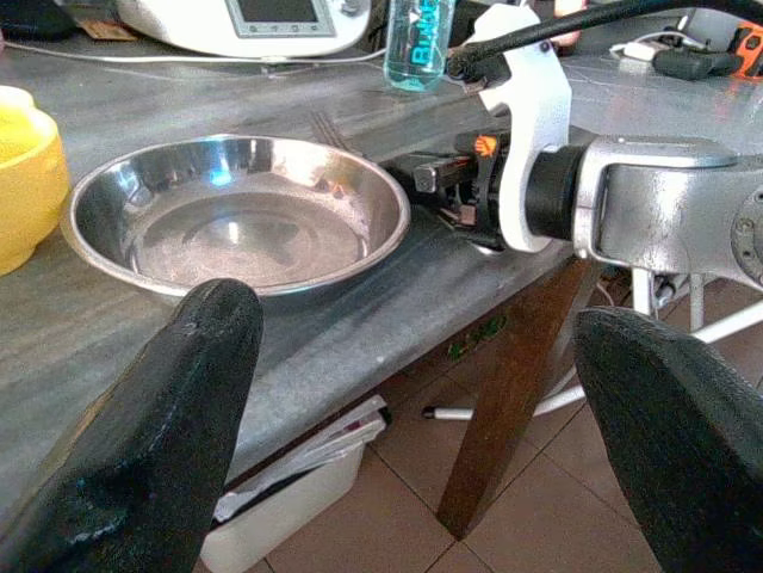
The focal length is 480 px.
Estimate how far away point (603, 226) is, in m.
0.23
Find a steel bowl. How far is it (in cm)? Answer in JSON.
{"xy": [240, 220], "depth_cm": 26.8}
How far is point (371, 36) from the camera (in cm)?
65.7
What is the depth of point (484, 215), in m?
0.26
